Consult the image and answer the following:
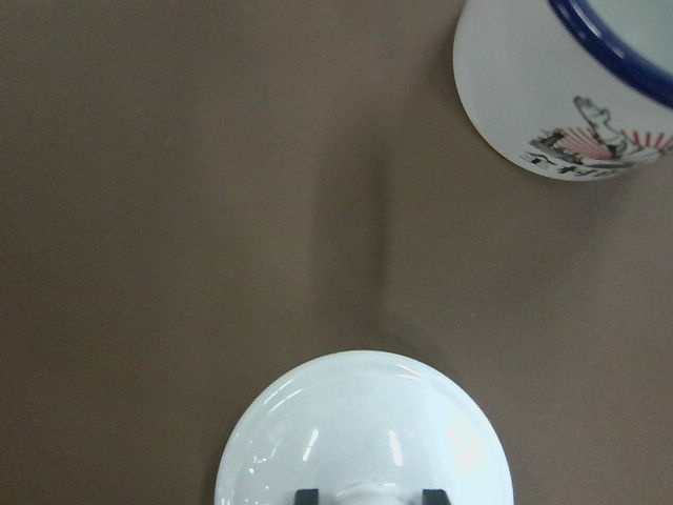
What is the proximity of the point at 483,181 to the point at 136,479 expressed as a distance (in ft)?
0.612

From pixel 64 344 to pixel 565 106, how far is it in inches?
8.09

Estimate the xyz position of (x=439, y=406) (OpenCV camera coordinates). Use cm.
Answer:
(3.8, 5.6, 18.1)

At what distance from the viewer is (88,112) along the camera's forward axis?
0.204 metres

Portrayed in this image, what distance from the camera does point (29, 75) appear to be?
205 mm

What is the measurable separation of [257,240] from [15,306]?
4.12 inches

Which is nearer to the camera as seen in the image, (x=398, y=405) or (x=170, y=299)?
(x=398, y=405)

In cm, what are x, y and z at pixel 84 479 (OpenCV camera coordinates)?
(-10.3, 9.2, 19.9)

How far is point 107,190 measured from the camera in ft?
0.665

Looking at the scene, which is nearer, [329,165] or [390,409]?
[390,409]

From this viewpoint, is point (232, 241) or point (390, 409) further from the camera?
point (232, 241)

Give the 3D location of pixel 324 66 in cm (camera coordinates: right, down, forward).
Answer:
(-0.5, -7.7, 20.1)

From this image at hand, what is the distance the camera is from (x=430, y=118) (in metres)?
0.200

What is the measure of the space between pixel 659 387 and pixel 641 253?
55 mm

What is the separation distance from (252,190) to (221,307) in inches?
1.95

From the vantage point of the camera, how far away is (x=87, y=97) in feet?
0.669

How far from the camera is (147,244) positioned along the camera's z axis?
20.1cm

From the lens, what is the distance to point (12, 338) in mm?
202

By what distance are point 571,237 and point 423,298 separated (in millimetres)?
65

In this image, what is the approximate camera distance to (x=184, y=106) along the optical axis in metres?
0.202

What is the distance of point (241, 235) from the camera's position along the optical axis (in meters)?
0.200
